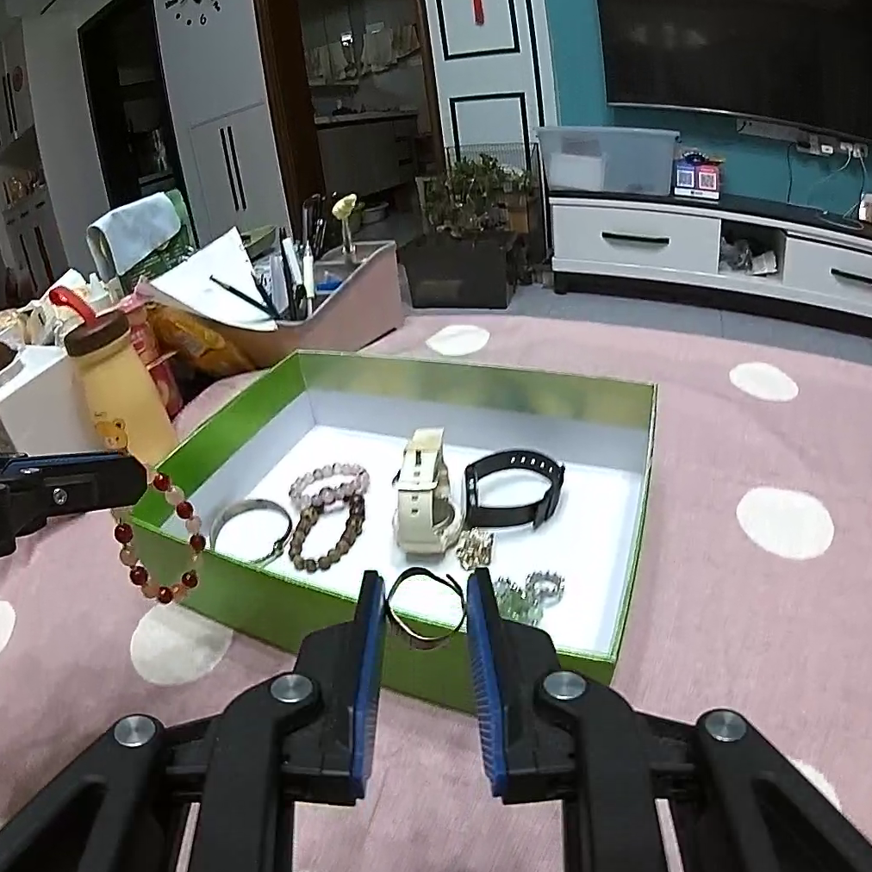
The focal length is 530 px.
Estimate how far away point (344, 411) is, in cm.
43.3
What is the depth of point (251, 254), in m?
0.608
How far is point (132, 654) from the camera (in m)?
0.273
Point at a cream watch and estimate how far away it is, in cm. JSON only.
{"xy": [425, 519], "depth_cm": 28.8}
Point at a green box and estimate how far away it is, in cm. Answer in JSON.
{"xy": [324, 407], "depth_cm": 43.9}
